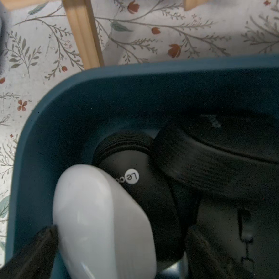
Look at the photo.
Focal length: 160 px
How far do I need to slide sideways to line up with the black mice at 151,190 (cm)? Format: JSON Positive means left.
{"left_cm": -2.0}
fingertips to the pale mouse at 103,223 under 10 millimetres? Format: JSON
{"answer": false}
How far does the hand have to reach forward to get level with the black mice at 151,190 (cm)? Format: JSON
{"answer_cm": 1.8}
